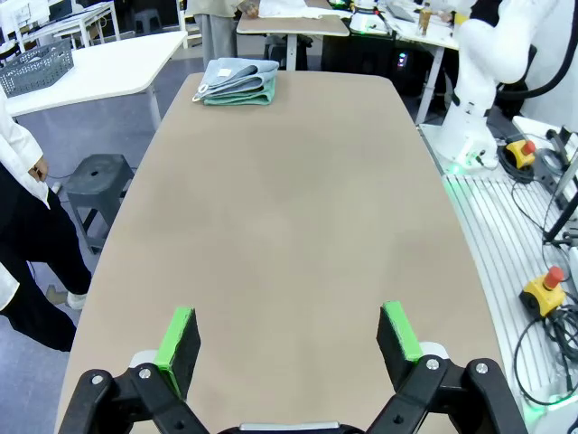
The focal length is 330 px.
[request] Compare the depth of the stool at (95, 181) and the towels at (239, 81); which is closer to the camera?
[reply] The towels
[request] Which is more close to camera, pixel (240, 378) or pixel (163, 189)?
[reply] Pixel (240, 378)
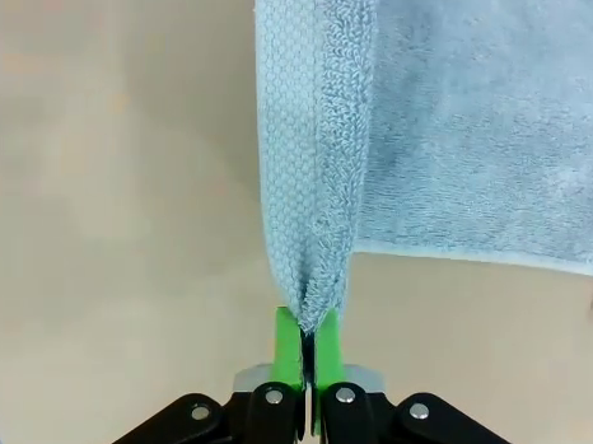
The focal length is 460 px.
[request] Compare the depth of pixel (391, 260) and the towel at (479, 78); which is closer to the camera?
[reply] The towel at (479, 78)
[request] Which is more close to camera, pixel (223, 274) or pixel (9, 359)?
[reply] Pixel (223, 274)
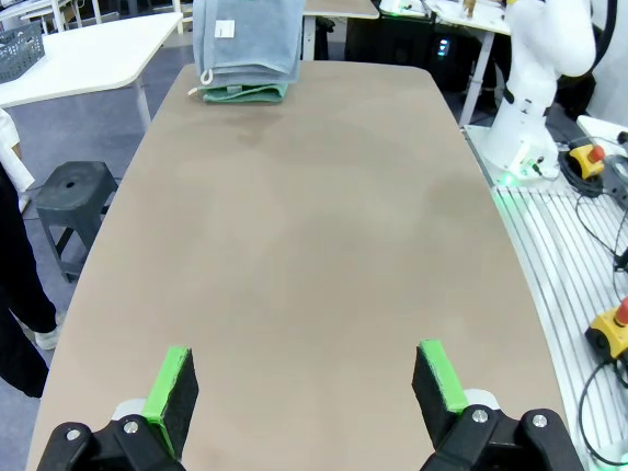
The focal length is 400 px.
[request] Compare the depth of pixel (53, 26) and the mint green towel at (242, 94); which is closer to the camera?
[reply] The mint green towel at (242, 94)
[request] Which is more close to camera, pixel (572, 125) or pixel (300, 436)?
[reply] Pixel (300, 436)
